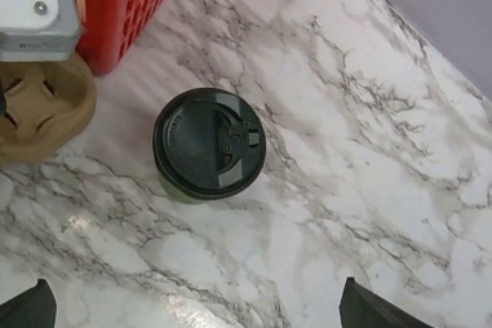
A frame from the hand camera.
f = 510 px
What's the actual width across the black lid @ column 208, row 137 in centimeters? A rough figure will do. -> 9 centimeters
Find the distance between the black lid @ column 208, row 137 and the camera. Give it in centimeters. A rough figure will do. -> 39 centimeters
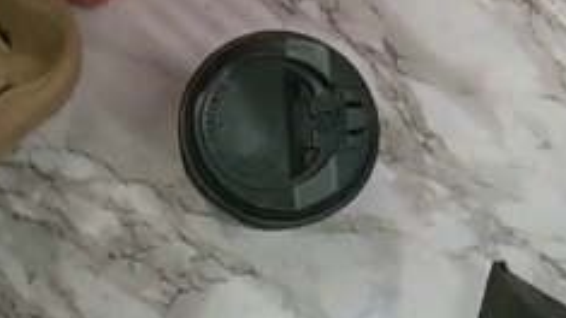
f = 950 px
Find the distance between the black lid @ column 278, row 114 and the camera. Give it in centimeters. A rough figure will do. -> 41 centimeters
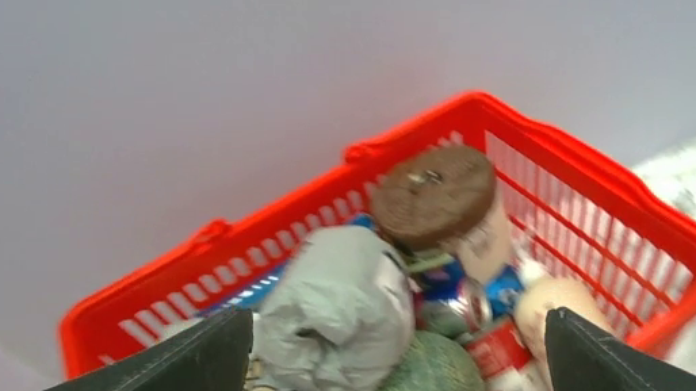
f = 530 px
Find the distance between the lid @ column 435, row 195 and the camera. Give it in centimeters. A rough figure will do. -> 48 centimeters
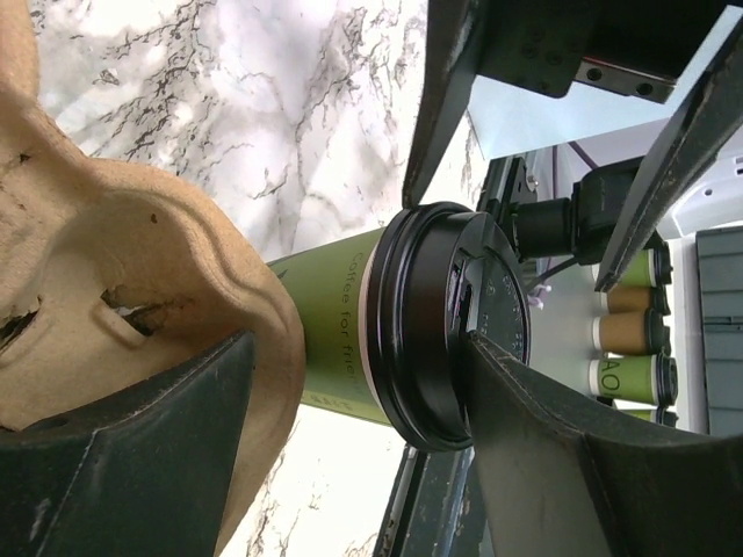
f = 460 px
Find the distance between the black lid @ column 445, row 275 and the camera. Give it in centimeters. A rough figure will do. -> 13 centimeters
